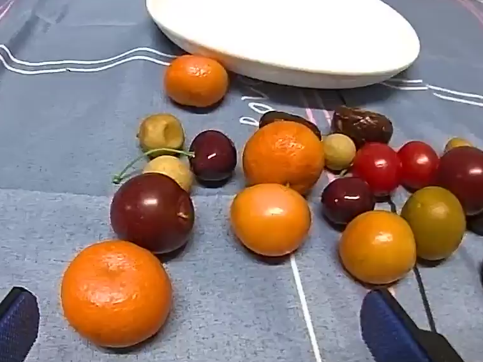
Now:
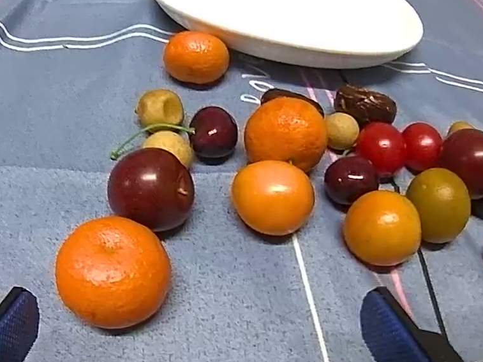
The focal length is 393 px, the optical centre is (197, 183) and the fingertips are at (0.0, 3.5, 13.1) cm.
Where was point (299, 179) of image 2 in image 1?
[296, 201]
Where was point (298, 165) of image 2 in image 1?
[295, 187]
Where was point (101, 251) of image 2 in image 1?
[104, 274]
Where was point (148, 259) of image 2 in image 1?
[149, 281]
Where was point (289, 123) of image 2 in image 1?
[286, 147]
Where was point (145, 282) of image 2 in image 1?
[147, 303]
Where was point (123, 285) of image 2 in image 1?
[126, 307]
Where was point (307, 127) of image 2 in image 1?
[303, 150]
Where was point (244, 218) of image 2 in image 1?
[242, 240]
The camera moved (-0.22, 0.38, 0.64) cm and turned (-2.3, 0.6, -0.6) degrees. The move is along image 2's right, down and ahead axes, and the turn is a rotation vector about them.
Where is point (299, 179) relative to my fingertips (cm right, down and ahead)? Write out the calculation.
Match in image 1: (296, 201)
Lens distortion: small
Without the rotation = (296, 201) rotated by (2.3, -0.6, 0.6) degrees = (291, 186)
Disparity in x = 291 − 299 = -8 px, too small to triangulate
Depth ≈ 17.1 cm
Right of the camera = (x − centre x) × depth / focal length = (299 − 197) × 17.1 / 393 = 4.4 cm
Down from the camera = (y − centre y) × depth / focal length = (179 − 183) × 17.1 / 393 = -0.2 cm
Offset = (right, down, depth) − fingertips = (4.4, -0.2, 17.1) − (0.0, 3.5, 13.1) = (4.4, -3.7, 4.0) cm
Is that point where the fingertips would close? no
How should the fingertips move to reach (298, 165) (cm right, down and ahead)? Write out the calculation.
Match in image 1: (295, 187)
Lens distortion: small
Without the rotation = (295, 187) rotated by (2.3, -0.6, 0.6) degrees = (291, 172)
Disparity in x = 291 − 298 = -7 px, too small to triangulate
Depth ≈ 19.1 cm
Right of the camera = (x − centre x) × depth / focal length = (298 − 197) × 19.1 / 393 = 4.9 cm
Down from the camera = (y − centre y) × depth / focal length = (165 − 183) × 19.1 / 393 = -0.9 cm
Offset = (right, down, depth) − fingertips = (4.9, -0.9, 19.1) − (0.0, 3.5, 13.1) = (4.9, -4.4, 6.0) cm
Is that point where the fingertips would close? no
